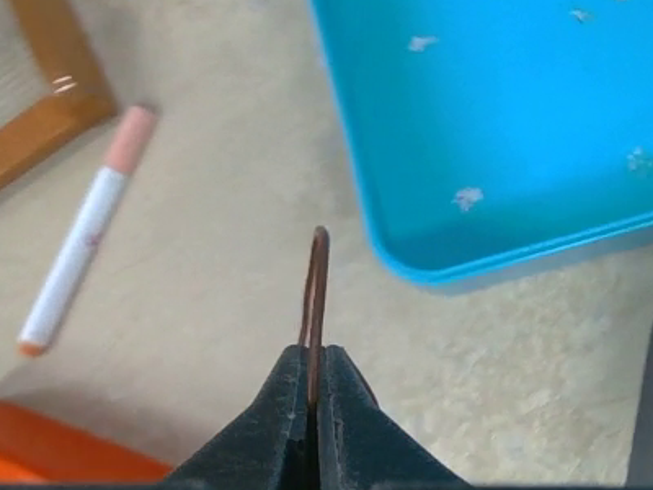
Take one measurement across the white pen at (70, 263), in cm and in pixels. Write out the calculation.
True size ≈ 12.3 cm
Edges: (26, 356), (145, 108)
Apparent size = sqrt((145 - 26)^2 + (356 - 108)^2) = 275 px
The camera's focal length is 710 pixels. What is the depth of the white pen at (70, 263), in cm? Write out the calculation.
Depth = focal length * true size / apparent size = 710 * 12.3 / 275 = 31.8 cm
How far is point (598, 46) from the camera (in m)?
0.270
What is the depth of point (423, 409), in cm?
27.8
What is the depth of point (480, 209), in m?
0.276
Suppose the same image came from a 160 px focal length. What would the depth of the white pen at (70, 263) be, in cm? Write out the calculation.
Depth = focal length * true size / apparent size = 160 * 12.3 / 275 = 7.2 cm
